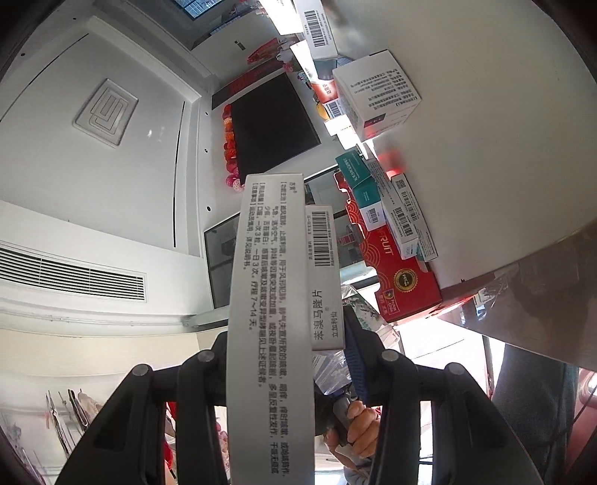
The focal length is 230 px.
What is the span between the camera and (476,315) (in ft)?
0.442

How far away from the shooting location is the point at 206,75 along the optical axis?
3525 millimetres

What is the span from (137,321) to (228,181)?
1977mm

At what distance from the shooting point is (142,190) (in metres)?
2.117

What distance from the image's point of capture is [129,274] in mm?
1619

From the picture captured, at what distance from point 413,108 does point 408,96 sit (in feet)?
0.043

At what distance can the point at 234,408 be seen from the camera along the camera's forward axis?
6.1 cm

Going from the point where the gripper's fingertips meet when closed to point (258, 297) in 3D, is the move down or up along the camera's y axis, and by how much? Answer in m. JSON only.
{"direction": "up", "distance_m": 0.019}

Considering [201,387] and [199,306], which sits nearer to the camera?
[201,387]

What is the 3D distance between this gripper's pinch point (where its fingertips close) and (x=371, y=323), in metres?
0.118

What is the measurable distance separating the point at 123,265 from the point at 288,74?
3.465m

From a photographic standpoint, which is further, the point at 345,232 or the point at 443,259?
the point at 345,232

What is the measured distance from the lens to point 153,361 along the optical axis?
1611 mm

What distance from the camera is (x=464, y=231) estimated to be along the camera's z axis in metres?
0.124

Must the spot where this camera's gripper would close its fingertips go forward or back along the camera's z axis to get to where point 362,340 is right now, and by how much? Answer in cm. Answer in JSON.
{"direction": "back", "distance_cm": 4.1}

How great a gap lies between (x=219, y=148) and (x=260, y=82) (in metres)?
1.429

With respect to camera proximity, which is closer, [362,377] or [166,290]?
[362,377]

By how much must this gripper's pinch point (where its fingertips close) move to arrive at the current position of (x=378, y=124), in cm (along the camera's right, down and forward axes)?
(5.6, -12.7, 0.8)

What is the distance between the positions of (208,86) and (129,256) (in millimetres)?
3925

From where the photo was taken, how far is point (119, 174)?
1.827 meters

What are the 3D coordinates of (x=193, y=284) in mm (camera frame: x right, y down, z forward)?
(-1138, 359, 2281)

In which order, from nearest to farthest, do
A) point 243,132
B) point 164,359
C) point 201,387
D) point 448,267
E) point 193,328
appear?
point 201,387 < point 448,267 < point 164,359 < point 193,328 < point 243,132

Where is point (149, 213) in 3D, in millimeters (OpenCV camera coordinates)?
(-1668, -423, 2155)

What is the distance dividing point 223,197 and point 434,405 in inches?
117.71

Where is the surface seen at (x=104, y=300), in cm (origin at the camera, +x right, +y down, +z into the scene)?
(-156.0, 39.3, 132.0)

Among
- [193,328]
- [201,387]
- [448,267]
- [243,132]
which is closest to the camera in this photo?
[201,387]

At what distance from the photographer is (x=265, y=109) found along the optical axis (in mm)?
2737
